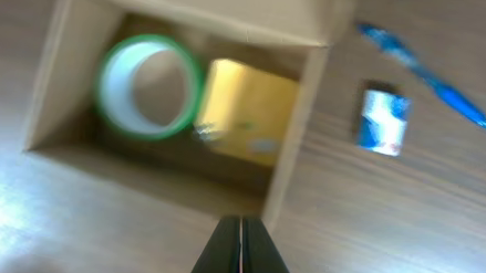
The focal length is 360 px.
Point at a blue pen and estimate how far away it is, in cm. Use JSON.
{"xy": [392, 45], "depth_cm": 32.1}
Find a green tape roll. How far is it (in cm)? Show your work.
Location: (128, 55)
Endpoints: (134, 136), (166, 37)
Span in pixels = √((166 − 134)² + (136 − 37)²) = 104 px
Real span ≈ 9.0 cm
Depth = focal length × real span ÷ span in pixels = 360 × 9.0 ÷ 104 = 31.2 cm
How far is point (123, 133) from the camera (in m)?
0.361
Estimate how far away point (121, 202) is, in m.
0.364
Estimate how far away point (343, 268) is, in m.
0.332
